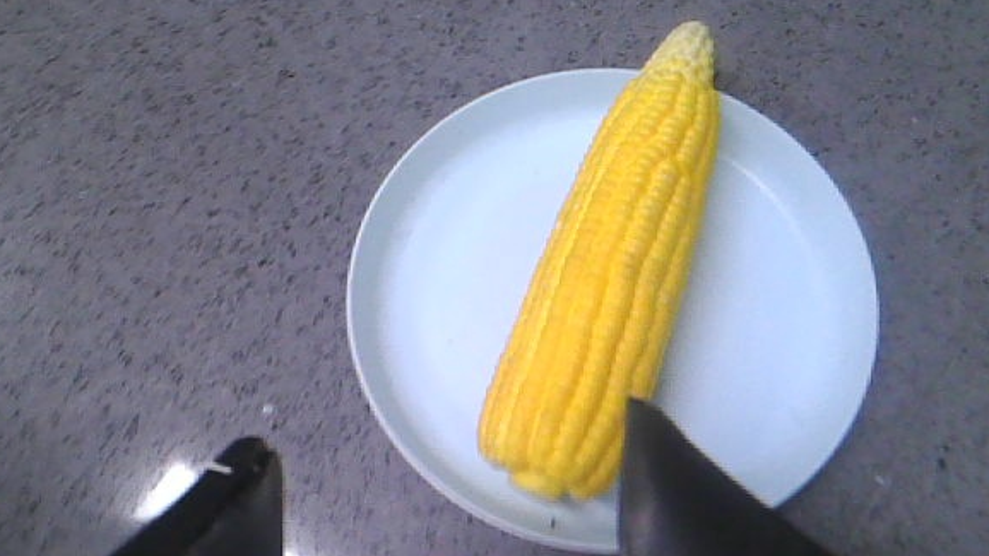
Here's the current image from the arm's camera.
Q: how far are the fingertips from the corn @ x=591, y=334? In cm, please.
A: around 16.4 cm
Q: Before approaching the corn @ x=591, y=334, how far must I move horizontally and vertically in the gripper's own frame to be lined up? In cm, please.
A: right: 4.5 cm, down: 4.7 cm
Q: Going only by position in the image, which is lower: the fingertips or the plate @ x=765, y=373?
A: the fingertips
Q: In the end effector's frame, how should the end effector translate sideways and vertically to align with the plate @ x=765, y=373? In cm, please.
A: right: 11.1 cm, down: 7.1 cm
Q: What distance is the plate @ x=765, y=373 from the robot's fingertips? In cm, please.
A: around 21.5 cm
